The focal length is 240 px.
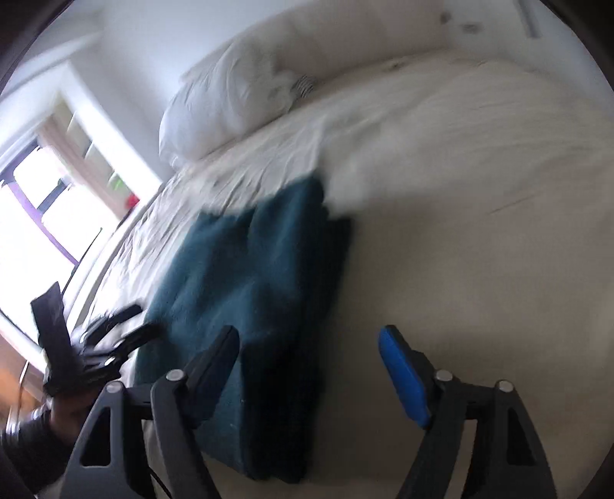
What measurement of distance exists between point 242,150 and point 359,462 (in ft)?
2.793

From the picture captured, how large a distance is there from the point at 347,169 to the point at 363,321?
22.6 centimetres

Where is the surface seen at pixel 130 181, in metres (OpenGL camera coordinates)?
(-1.700, 0.825, -1.695)

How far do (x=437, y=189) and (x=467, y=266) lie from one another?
99mm

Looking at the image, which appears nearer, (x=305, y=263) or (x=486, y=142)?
(x=305, y=263)

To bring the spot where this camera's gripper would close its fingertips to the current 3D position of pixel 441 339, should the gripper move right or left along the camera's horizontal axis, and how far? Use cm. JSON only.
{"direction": "right", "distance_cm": 8.2}

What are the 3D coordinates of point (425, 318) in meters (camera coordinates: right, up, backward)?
(0.077, -0.033, -0.137)

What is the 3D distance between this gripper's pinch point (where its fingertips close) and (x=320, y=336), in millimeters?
40

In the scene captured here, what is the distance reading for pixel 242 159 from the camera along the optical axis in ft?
2.061

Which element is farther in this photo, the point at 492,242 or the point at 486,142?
the point at 486,142

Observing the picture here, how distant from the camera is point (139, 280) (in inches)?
17.30

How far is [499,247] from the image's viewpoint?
0.441 feet

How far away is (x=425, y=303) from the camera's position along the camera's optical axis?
0.470ft

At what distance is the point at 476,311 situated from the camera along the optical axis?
0.397ft

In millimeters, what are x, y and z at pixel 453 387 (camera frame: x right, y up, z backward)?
(50, -41, -61)

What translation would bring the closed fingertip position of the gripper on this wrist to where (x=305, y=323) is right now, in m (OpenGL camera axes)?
(-0.002, -0.002, -0.030)

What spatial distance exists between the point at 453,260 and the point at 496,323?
0.195 feet

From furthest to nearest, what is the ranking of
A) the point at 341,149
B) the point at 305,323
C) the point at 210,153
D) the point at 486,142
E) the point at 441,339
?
the point at 210,153 → the point at 341,149 → the point at 486,142 → the point at 305,323 → the point at 441,339

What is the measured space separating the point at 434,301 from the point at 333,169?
248 millimetres

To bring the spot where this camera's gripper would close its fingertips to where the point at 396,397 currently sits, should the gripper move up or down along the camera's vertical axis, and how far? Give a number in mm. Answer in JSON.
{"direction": "down", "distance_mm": 40}

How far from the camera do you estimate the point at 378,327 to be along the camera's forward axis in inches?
5.92

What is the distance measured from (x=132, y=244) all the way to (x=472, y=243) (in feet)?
3.190

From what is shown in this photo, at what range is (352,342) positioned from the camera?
15.2 cm

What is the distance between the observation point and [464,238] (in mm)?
156

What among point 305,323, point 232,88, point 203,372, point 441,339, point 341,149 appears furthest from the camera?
point 232,88

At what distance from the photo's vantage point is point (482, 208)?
16.0 centimetres

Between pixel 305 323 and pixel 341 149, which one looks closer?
pixel 305 323
